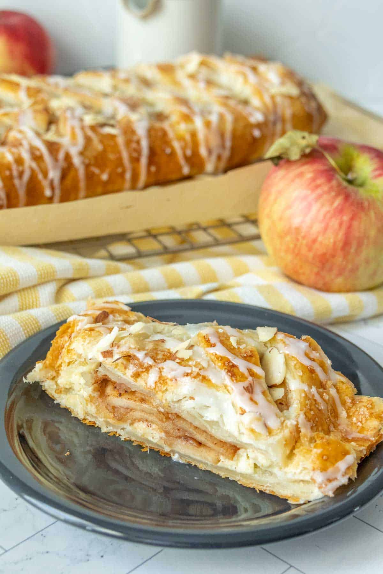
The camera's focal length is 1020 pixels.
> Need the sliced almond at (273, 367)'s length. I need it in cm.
1.7 centimetres
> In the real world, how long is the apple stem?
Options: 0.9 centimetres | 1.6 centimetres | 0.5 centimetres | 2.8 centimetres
2.8 centimetres
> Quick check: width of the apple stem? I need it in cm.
0.3 centimetres
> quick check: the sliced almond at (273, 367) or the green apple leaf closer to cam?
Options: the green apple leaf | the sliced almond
the sliced almond
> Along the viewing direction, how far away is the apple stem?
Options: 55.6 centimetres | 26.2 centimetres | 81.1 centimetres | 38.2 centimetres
55.6 centimetres
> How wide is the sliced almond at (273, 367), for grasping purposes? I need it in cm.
1.0 centimetres
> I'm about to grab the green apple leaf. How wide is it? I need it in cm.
1.6 centimetres
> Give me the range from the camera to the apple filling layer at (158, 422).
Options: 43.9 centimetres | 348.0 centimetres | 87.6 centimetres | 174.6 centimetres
43.9 centimetres
